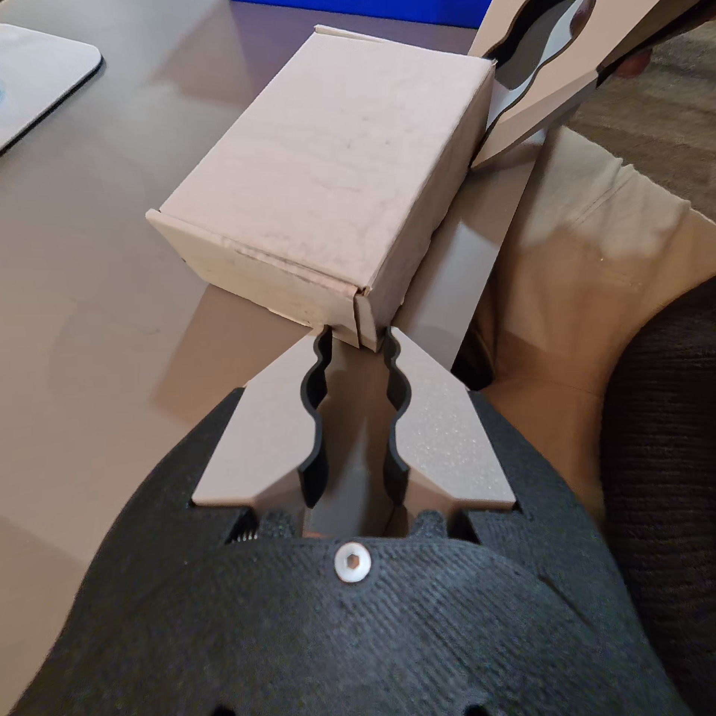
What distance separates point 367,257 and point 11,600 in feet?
0.694

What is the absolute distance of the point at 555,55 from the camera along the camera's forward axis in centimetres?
15.1

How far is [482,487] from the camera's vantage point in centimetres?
6.6

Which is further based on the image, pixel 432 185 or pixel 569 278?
pixel 569 278

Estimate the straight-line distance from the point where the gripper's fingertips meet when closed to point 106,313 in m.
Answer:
0.153

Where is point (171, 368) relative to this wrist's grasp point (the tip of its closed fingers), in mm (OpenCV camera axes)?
(-102, 20, 12)

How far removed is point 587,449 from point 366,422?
0.157 metres

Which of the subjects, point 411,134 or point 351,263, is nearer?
point 351,263

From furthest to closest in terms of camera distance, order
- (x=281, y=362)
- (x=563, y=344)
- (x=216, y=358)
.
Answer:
(x=563, y=344) → (x=216, y=358) → (x=281, y=362)

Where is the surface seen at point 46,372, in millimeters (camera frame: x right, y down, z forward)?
(-174, 8, 168)

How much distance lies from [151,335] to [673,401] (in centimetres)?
29.1

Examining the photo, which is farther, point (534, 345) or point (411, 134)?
point (534, 345)

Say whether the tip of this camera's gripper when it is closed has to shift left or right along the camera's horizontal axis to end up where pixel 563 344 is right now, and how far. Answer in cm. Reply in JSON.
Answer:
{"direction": "right", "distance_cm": 15.9}

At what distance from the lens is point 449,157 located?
14.4 cm

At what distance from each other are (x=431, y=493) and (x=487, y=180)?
20.9 centimetres

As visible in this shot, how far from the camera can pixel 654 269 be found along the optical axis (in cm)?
23.6

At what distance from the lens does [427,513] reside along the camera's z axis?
0.198 feet

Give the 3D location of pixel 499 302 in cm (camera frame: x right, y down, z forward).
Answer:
(12.7, -5.0, 26.9)

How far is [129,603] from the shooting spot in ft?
0.159

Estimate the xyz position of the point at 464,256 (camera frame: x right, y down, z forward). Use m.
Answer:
(0.063, -0.060, 0.179)

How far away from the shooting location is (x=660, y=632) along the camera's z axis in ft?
0.460

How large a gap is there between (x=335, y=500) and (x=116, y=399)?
12.8 centimetres

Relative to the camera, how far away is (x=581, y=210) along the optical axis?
0.258 metres

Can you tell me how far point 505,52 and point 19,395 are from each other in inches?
12.95

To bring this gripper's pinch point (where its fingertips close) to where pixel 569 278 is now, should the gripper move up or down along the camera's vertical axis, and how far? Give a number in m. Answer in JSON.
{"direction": "up", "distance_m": 0.050}

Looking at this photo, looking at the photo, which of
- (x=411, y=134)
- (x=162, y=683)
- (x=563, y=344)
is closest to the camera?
(x=162, y=683)

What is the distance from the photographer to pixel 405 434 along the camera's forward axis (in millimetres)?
79
